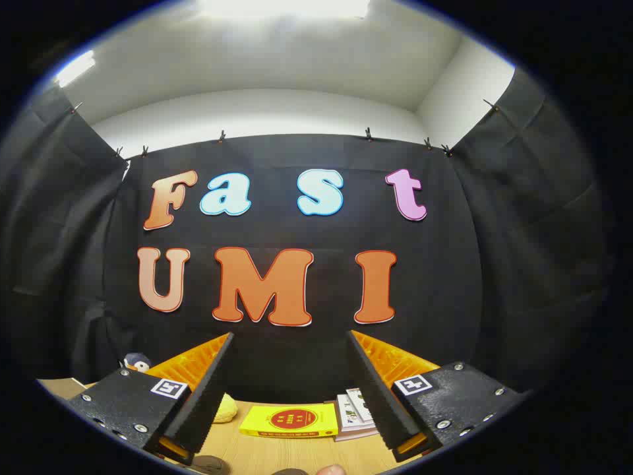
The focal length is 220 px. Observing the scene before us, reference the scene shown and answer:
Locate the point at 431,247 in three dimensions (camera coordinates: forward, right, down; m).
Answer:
(0.836, 0.495, 0.044)

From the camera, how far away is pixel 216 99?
158.6 cm

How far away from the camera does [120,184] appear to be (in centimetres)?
97.8

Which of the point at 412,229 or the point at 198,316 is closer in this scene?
the point at 198,316

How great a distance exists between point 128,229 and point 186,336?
74.5 centimetres

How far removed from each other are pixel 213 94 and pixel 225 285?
225.7 cm

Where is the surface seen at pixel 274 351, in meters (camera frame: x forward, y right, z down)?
(0.654, -0.137, 0.459)

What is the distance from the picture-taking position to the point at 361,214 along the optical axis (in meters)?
0.87

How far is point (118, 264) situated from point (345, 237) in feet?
3.77

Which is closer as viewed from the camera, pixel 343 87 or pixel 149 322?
pixel 149 322

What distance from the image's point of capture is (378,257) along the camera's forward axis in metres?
0.80

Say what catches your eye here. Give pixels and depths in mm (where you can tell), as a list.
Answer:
- wooden table (266, 455)
- small plush toy (136, 361): 390 mm
- yellow book (291, 420)

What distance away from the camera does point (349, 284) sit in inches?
29.67

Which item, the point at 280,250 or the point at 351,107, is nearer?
the point at 280,250

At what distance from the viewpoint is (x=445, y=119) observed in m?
1.68

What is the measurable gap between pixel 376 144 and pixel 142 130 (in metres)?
1.99

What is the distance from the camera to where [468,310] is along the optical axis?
0.73 metres

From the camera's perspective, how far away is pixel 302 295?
732 millimetres
